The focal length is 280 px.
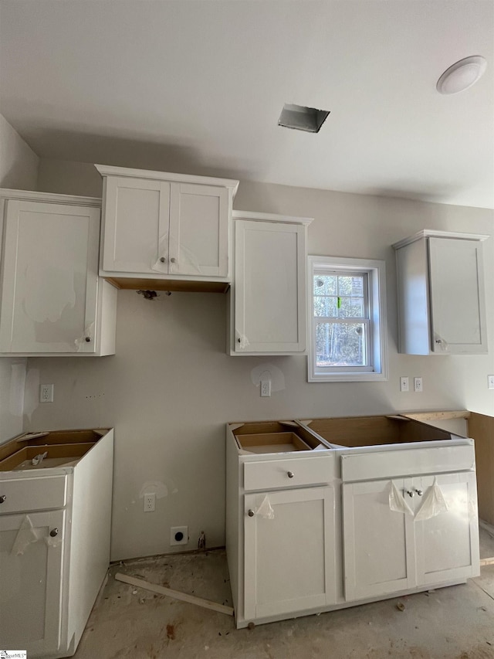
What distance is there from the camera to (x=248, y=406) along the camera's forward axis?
82.3 inches

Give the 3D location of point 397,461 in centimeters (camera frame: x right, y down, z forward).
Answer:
(89, 78, 165)

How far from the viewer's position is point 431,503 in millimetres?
1662

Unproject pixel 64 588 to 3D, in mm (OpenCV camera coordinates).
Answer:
(-842, 1193, 1285)

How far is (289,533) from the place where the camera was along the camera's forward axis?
4.93ft

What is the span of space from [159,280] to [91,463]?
1098mm

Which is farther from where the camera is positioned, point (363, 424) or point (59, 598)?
point (363, 424)

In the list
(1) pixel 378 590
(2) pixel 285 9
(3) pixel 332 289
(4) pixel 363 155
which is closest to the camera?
(2) pixel 285 9

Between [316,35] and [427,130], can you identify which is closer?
[316,35]

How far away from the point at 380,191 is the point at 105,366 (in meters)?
2.56

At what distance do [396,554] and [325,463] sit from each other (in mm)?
698

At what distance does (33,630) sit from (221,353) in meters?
1.62

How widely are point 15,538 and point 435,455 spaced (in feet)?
7.39

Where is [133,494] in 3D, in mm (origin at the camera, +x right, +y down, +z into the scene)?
(-787, 1142, 1927)

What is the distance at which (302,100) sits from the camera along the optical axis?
4.80 feet

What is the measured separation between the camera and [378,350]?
7.64 ft

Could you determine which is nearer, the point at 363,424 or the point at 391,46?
the point at 391,46

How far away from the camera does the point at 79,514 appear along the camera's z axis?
1397mm

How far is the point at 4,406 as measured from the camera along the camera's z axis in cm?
161

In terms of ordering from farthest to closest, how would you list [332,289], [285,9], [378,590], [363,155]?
[332,289] > [363,155] > [378,590] > [285,9]

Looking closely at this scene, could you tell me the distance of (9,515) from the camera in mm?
1269

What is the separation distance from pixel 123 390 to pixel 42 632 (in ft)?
3.82

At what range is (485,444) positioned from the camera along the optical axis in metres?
2.29
